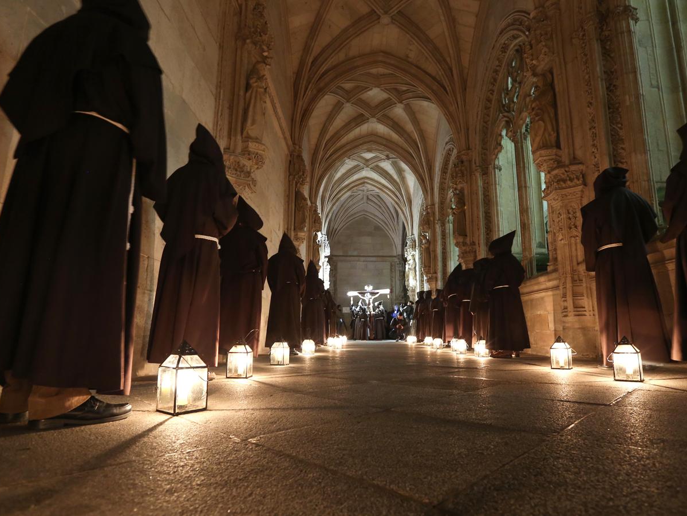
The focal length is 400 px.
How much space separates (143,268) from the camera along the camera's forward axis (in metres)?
3.95

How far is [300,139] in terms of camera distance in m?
13.2

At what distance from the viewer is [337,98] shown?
54.8 ft

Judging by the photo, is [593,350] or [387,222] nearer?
[593,350]

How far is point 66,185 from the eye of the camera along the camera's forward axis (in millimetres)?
1741

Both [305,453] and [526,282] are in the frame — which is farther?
[526,282]

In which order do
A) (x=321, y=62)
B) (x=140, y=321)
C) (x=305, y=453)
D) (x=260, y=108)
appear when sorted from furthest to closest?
(x=321, y=62)
(x=260, y=108)
(x=140, y=321)
(x=305, y=453)

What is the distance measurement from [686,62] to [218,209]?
23.7ft

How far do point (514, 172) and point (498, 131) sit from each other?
1.31 meters

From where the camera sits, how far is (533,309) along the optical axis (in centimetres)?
784

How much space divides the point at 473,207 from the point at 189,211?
32.8 feet

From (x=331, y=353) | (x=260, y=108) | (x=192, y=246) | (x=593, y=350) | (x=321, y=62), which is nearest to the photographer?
(x=192, y=246)

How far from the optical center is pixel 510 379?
10.6ft

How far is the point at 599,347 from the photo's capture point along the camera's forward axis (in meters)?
5.60

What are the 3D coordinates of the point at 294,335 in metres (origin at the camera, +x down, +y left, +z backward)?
(1.25, 0.78, -6.52)

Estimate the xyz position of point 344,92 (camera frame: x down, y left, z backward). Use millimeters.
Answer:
(-6835, -73, -16385)

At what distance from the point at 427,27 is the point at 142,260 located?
12.3m

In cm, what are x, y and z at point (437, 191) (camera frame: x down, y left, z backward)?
(-293, -421, -1737)

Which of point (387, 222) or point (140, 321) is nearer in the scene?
point (140, 321)

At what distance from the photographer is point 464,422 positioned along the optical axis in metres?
1.65

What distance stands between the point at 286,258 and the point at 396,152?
48.6 feet

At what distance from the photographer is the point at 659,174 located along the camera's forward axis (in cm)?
543

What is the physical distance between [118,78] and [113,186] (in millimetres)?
498
